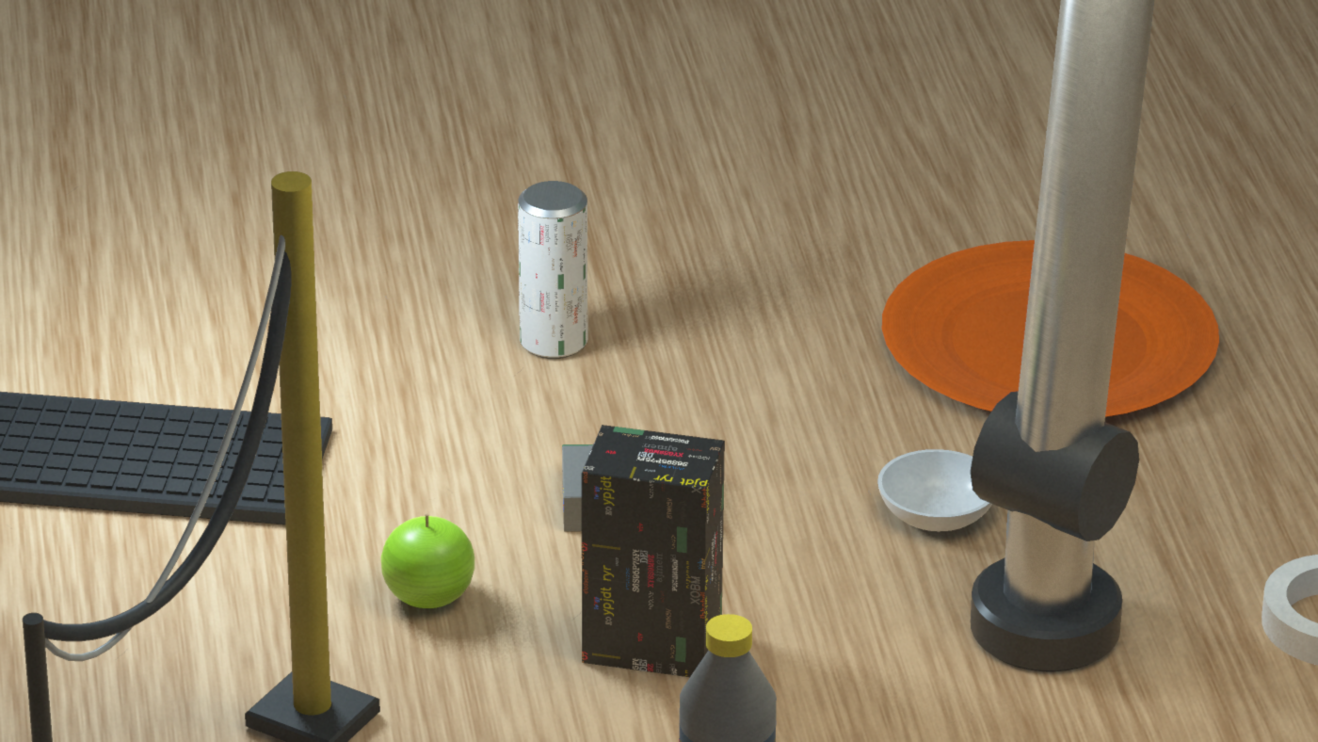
The physical width of the can comes out to 0.05 m.
The segment joining the bottle at pixel (728,689) and the plate at pixel (984,321) has a length of 0.74 m.
When the bottle and the plate at pixel (984,321) are compared by camera distance, the farther is the plate.
Measured along its longest side, the can is about 0.14 m.
